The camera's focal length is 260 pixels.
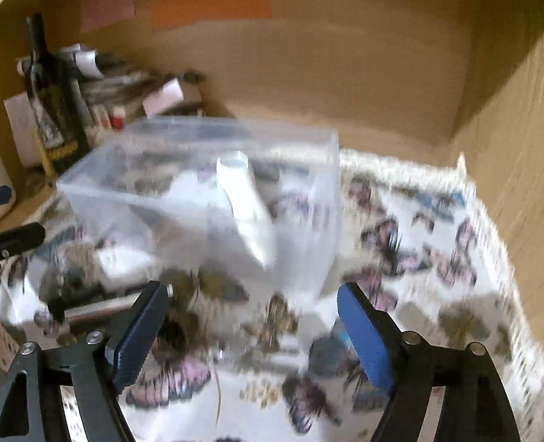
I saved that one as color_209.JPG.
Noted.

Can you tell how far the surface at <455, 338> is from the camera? Around 15.4 centimeters.
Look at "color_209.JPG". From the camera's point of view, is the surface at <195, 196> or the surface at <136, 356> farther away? The surface at <195, 196> is farther.
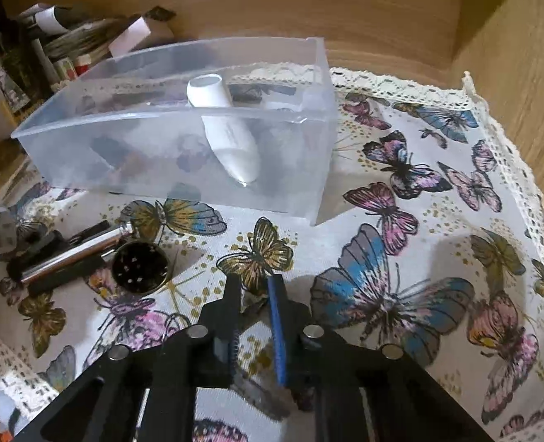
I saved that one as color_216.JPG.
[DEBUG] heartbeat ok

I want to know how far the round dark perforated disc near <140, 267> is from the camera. About 12.6 centimeters.
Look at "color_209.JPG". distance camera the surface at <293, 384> 14.8 centimeters, roughly.
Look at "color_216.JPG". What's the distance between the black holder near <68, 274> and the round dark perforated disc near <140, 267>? Best guess: 6.1 centimeters.
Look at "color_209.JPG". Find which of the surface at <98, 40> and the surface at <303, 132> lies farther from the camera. The surface at <98, 40>, by depth.
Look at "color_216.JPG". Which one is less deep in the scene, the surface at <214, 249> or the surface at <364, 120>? The surface at <214, 249> is closer.
